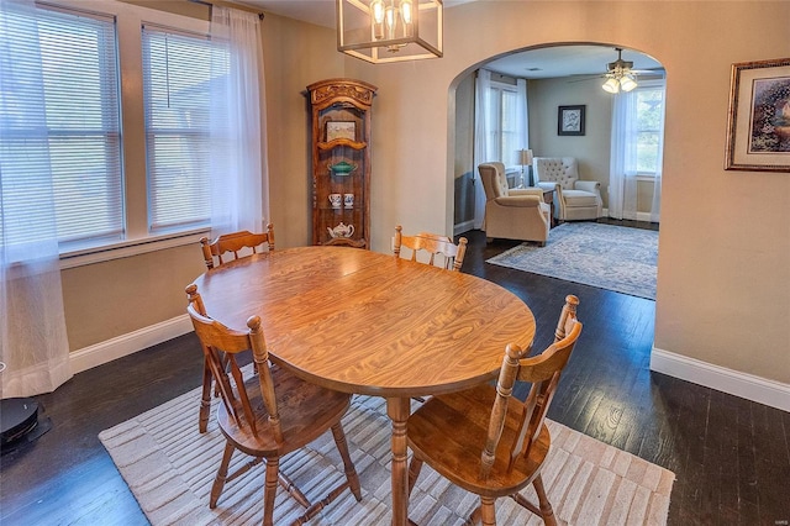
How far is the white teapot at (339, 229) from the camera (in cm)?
441.2
